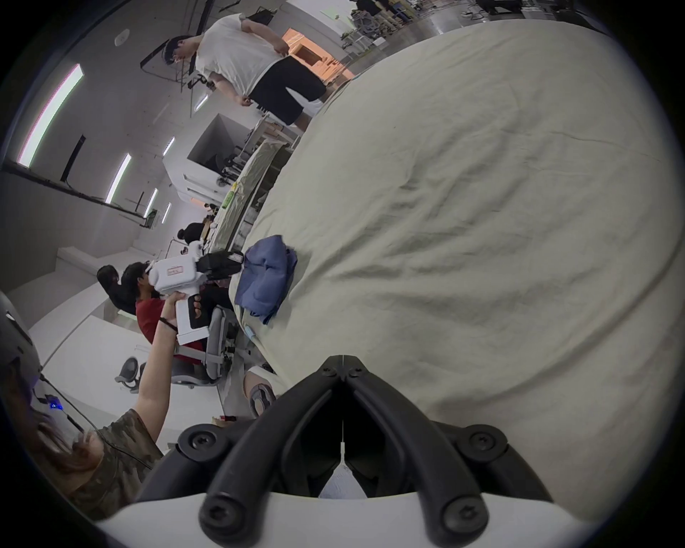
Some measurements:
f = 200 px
(1) Tell me the distance from the viewpoint to the spot at (233, 176).
Solution: 4924 millimetres
(2) Tell me the distance from the viewpoint to the spot at (269, 183).
Solution: 1539 millimetres
(3) Which one's further back, the spot at (486, 323) or the spot at (413, 204)?
Solution: the spot at (413, 204)
